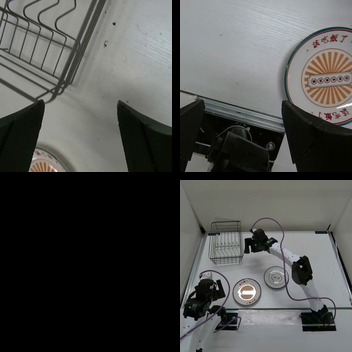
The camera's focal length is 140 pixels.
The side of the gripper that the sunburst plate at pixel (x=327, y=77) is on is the right.
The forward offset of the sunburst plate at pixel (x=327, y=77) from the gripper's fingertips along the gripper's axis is 4.9 inches.
